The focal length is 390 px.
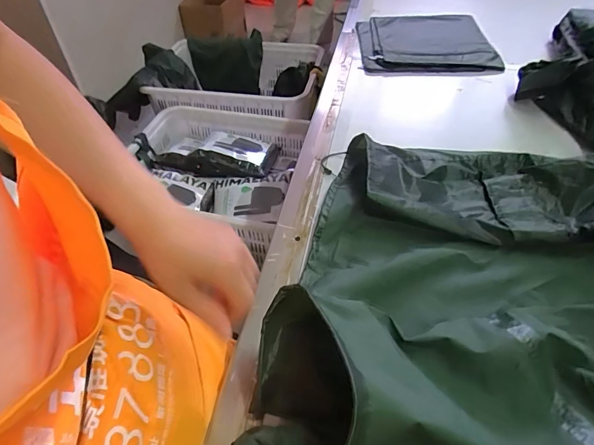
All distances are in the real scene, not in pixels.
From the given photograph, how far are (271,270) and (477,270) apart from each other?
10.10 inches

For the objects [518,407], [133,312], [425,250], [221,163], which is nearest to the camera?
[133,312]

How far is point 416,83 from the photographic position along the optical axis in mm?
873

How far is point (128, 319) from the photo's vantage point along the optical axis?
30.3cm

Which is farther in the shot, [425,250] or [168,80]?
[168,80]

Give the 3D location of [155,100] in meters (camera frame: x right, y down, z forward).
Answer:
(-0.613, -0.530, 1.656)

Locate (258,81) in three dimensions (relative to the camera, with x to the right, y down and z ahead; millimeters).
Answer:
(-202, -738, 2011)

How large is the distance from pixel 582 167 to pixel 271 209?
0.877 metres

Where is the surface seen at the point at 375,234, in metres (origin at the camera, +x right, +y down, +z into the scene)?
(0.104, 0.015, 0.517)

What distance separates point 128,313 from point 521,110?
31.85 inches

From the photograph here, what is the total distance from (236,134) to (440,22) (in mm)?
808

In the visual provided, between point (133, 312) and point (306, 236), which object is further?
point (306, 236)

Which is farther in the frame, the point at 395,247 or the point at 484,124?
the point at 484,124

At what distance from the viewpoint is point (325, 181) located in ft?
1.990

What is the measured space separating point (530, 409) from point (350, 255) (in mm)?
242

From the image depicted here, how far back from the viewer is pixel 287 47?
190.5cm

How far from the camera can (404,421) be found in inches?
10.31

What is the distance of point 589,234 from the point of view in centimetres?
48.7

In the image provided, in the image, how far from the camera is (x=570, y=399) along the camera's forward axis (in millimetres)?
364

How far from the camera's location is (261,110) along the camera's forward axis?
5.231ft

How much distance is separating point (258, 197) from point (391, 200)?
84.3 centimetres

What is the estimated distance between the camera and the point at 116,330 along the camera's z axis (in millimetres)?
291

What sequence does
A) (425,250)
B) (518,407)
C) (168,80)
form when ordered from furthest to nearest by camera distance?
(168,80) > (425,250) > (518,407)
